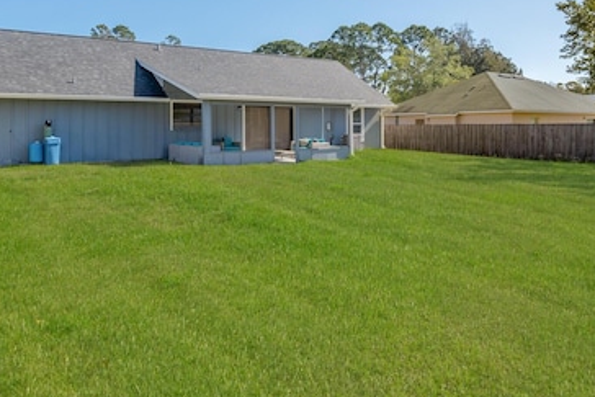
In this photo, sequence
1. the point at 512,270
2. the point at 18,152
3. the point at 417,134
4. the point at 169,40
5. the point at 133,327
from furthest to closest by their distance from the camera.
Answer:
the point at 169,40 > the point at 417,134 > the point at 18,152 > the point at 512,270 > the point at 133,327

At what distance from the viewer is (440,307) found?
4218 millimetres

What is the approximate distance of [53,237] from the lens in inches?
260

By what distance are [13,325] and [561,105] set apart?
93.8ft

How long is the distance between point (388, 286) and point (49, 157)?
12899 mm

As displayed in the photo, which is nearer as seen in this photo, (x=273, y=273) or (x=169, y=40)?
(x=273, y=273)

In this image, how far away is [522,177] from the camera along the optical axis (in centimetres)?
1227

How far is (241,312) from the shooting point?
4263 millimetres

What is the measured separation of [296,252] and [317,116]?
13575 millimetres

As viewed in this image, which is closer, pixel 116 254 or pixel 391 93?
pixel 116 254

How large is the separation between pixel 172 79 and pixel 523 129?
13689mm

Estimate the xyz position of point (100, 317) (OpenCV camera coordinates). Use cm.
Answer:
(-157, 94, 425)

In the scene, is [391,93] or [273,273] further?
[391,93]

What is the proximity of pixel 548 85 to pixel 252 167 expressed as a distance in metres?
25.2

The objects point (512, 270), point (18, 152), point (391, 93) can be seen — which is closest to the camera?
point (512, 270)

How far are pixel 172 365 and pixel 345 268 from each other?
2.25 metres

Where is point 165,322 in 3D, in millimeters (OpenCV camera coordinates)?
(-1023, 959, 4115)

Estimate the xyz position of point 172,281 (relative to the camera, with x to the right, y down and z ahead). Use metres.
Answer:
(-1.19, 0.78, 5.00)

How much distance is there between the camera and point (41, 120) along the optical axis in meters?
15.2

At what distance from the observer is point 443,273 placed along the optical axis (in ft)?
16.5

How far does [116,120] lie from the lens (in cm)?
1622

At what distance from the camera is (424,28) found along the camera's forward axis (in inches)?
2203

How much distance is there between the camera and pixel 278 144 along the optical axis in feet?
62.8
